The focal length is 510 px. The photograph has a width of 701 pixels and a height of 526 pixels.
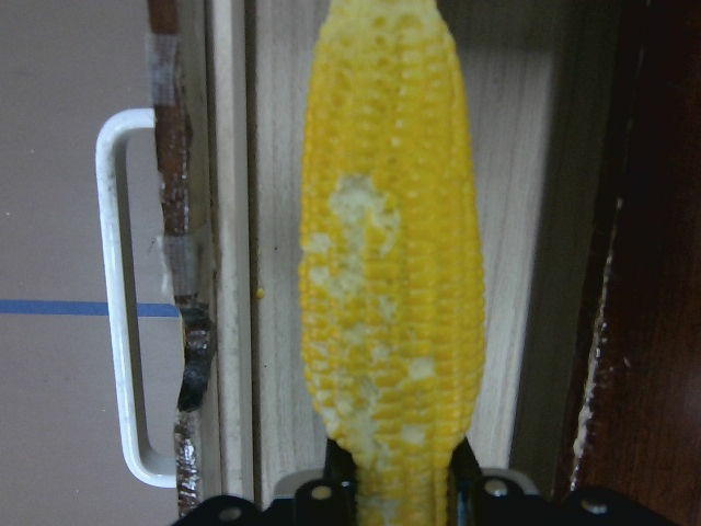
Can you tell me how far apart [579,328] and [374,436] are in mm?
90

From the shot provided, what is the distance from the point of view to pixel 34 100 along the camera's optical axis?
1.037 feet

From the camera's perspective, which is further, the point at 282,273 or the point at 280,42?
the point at 282,273

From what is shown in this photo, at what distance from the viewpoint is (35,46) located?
1.013 feet

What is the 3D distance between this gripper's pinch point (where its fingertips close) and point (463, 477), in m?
0.037

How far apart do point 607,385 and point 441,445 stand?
7.8 cm

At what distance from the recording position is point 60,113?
0.320m

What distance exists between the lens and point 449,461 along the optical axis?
5.20 inches

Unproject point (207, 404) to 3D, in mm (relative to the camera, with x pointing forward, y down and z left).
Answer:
(194, 53, 56)

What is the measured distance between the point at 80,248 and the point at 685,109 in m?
0.344

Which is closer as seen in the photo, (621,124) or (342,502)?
(342,502)

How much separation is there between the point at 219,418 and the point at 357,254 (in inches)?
5.12

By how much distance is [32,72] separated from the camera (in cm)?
31.2

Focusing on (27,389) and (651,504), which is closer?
(651,504)

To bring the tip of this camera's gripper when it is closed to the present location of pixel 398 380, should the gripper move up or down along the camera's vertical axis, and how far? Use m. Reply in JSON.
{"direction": "up", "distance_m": 0.029}

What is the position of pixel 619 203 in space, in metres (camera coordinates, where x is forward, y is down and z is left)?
(0.156, -0.019, -0.082)

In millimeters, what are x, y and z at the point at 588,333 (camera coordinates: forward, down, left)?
(170, 23, -79)

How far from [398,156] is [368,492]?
8.5 cm

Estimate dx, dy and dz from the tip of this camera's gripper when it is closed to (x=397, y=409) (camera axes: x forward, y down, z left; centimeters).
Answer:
(-3.5, -2.2, 0.2)

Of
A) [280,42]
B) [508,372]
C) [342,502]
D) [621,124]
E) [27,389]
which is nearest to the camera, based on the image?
[342,502]

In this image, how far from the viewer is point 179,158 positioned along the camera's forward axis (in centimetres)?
15.7

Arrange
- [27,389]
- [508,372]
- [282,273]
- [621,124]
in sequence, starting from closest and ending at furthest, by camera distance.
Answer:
[621,124] → [282,273] → [508,372] → [27,389]

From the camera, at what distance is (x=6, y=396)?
362 mm

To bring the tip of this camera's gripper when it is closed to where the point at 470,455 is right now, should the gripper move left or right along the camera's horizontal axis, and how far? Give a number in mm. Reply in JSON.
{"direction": "right", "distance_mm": 18}

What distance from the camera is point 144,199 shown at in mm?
340

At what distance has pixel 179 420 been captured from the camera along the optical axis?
0.183m

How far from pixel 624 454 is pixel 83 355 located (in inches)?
13.45
